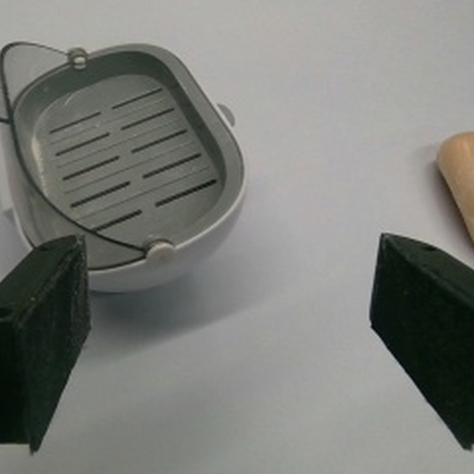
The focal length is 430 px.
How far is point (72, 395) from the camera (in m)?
0.152
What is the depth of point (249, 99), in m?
0.276
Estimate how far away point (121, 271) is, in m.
0.137
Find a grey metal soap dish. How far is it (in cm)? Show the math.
Location: (125, 172)
Edges: (4, 166), (243, 166)
Apparent size = 243 - 4 = 239 px
Actual size ~ 9.7 cm
Distance from the camera = focal length * actual size / apparent size = 430 * 9.7 / 239 = 17.5 cm
